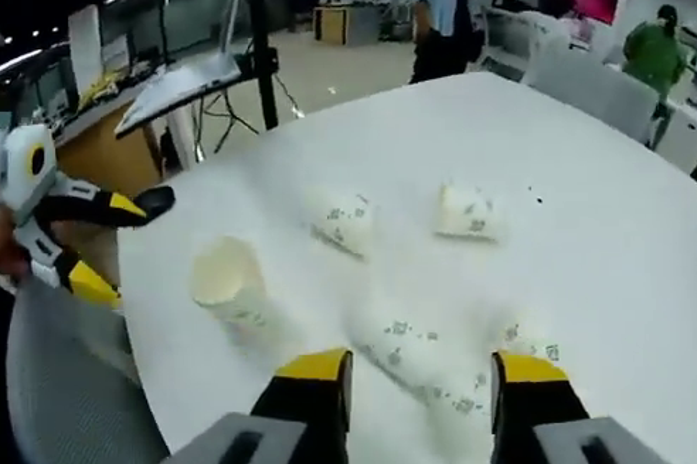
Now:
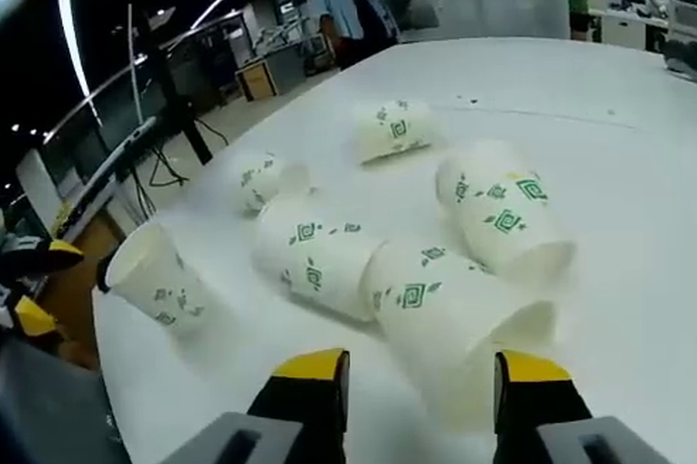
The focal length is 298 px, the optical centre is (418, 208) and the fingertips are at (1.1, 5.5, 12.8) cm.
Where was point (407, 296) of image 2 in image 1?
[461, 405]
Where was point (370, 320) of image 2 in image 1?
[418, 390]
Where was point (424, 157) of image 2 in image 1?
[486, 251]
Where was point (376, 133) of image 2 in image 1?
[457, 217]
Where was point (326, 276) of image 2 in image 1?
[404, 363]
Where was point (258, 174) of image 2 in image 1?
[347, 219]
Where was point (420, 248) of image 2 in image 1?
[474, 371]
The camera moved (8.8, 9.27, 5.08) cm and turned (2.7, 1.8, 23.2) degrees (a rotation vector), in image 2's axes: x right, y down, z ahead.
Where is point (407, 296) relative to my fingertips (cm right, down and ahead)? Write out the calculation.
In image 1: (461, 405)
Lens distortion: too large to triangulate
Depth ≈ 12.8 cm
Right of the camera = (x − centre x) × depth ÷ focal length = (407 − 418) × 12.8 ÷ 298 = -0.5 cm
Down from the camera = (y − centre y) × depth ÷ focal length = (296 − 208) × 12.8 ÷ 298 = 3.8 cm
Offset = (right, down, depth) − fingertips = (-0.5, 3.8, 12.8) − (1.1, 5.5, 12.8) = (-1.6, -1.7, 0.0) cm
Would closing now pinch that exact spot? maybe
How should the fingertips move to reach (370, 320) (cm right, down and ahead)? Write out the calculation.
In image 1: (418, 390)
Lens distortion: too large to triangulate
Depth ≈ 18.3 cm
Right of the camera ≈ -3.1 cm
Down from the camera ≈ 7.3 cm
Offset = (right, down, depth) − fingertips = (-3.1, 7.3, 18.3) − (1.1, 5.5, 12.8) = (-4.2, 1.8, 5.5) cm
Would closing now pinch that exact spot? no
